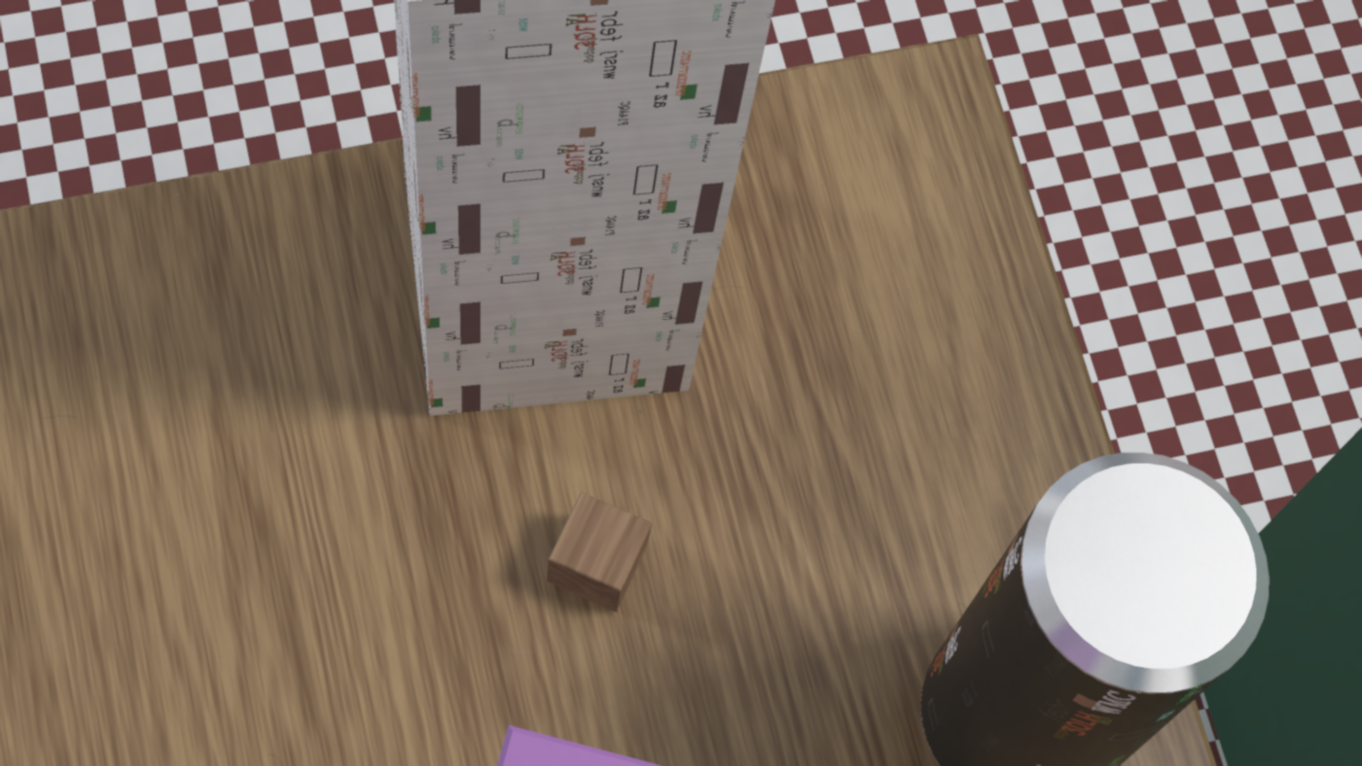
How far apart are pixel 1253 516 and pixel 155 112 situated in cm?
80.1

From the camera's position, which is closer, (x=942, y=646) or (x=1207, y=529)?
(x=1207, y=529)

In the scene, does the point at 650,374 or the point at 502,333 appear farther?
the point at 650,374

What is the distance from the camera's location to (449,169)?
0.512 meters

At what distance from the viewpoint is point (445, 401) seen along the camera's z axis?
2.094ft

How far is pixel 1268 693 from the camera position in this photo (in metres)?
1.462

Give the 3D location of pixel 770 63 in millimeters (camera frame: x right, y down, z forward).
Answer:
(64, -228, 1719)

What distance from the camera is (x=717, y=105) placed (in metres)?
0.501

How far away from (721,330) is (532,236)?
0.407ft

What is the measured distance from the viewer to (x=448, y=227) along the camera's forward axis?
53.8 cm

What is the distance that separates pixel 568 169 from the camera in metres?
0.519

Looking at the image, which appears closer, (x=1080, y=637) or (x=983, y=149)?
(x=1080, y=637)

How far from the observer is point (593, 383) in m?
0.640

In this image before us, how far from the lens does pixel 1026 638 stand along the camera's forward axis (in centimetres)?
51.3

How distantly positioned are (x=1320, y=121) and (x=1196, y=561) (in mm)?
1301

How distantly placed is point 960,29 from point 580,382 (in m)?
1.156

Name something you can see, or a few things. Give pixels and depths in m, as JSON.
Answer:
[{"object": "cube", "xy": [598, 551], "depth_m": 0.616}]

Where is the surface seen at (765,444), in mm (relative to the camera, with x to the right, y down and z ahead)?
(23, 17, 652)
